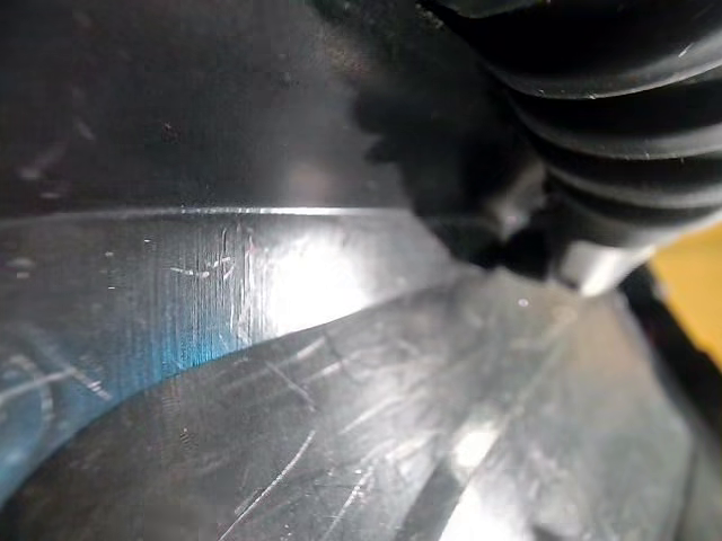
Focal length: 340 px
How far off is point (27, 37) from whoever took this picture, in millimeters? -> It's 50 millimeters away.
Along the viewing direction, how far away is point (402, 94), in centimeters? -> Looks like 7.3 centimeters.
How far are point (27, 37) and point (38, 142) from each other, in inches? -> Around 0.6 inches.
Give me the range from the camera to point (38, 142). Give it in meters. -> It's 0.058 meters away.
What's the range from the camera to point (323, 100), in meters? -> 0.072 meters or so.
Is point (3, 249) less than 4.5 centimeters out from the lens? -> No
